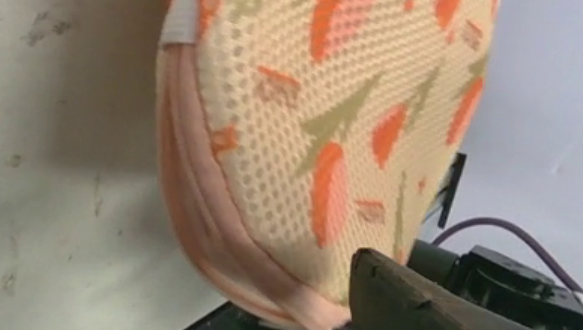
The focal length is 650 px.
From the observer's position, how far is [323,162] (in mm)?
157

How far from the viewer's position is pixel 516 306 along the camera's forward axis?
1.429 feet

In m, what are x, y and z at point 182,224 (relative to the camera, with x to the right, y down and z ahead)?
(-0.024, 0.013, 0.139)

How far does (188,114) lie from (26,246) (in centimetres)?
7.4

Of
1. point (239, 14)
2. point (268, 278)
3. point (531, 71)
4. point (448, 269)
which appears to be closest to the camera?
point (239, 14)

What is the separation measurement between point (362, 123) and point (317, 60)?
0.031m

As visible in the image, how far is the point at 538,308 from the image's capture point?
43.0cm

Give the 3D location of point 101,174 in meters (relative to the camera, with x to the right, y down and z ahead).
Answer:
(-0.056, 0.003, 0.187)

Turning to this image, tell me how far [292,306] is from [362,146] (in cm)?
4.6

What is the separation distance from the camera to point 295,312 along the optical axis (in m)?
0.161

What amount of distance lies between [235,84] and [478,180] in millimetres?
690

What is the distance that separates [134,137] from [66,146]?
0.030 meters

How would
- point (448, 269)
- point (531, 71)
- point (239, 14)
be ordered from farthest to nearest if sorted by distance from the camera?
point (531, 71), point (448, 269), point (239, 14)

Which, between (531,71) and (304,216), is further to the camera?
(531,71)

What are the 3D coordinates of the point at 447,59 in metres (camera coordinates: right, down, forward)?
(0.046, -0.032, 0.208)

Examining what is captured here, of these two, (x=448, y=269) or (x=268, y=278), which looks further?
(x=448, y=269)

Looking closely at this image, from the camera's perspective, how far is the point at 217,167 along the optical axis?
0.422 ft

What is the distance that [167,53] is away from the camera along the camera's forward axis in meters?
0.122

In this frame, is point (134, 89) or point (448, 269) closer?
point (134, 89)

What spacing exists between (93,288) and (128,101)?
0.063 metres

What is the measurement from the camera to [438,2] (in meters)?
0.190

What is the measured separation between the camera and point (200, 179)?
12.9cm

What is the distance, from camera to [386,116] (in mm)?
184
